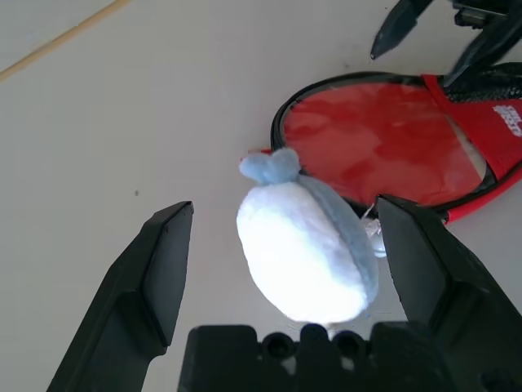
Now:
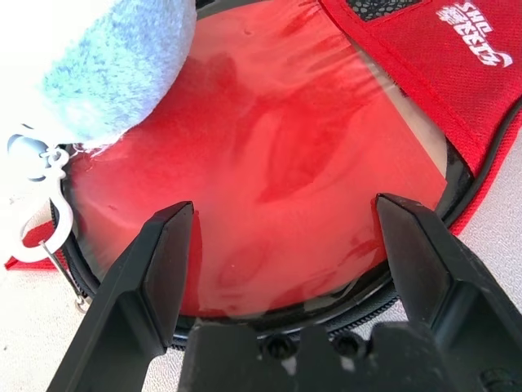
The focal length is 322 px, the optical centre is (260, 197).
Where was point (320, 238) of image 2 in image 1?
hidden
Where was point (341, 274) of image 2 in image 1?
hidden
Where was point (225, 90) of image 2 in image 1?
[364, 129]
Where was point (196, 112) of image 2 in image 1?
[345, 135]
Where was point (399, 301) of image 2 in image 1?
hidden
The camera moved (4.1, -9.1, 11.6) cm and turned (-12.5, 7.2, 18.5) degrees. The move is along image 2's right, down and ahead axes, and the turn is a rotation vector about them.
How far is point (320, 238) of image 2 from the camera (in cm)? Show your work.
Same point in image 1: hidden, so can't triangulate
Depth ≈ 12.7 cm
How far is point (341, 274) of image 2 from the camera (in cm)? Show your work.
Same point in image 1: hidden, so can't triangulate
Depth ≈ 12.2 cm
